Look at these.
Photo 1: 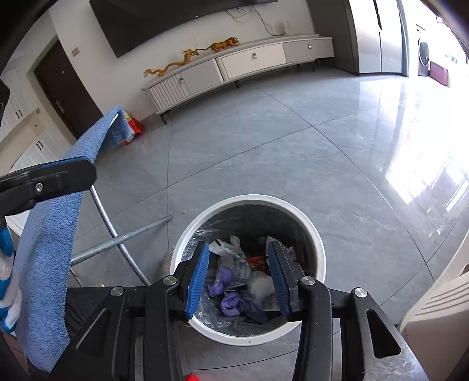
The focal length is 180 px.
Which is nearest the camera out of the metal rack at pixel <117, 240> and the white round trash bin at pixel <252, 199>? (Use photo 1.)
The white round trash bin is closest.

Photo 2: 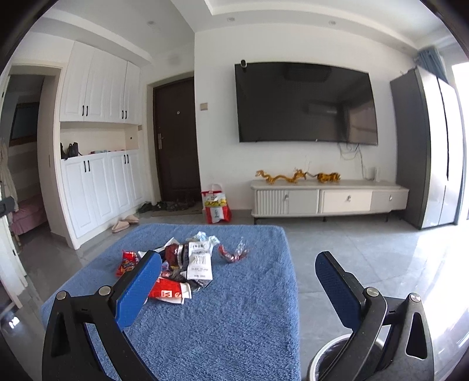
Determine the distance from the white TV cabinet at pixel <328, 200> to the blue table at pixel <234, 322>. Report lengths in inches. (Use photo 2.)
Roughly 61.6 inches.

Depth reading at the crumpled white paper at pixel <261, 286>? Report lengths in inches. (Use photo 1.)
It's about 13.2 inches away.

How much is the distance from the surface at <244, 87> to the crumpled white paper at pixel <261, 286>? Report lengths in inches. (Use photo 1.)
It comes to 62.1 inches.

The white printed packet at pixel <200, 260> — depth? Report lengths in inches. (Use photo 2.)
Depth: 14.8 inches.

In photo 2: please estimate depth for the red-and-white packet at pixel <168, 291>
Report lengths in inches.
It's about 11.5 inches away.

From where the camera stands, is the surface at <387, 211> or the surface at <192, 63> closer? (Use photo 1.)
It looks like the surface at <387, 211> is nearer.

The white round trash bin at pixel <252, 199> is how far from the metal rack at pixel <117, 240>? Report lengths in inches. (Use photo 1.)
Roughly 13.3 inches in a straight line.

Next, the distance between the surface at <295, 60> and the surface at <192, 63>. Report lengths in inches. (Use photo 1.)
Just about 36.0 inches.

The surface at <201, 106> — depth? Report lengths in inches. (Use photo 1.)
It's about 54.1 inches away.

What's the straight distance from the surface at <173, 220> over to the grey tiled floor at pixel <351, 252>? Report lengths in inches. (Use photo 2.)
Straight line: 73.5 inches.

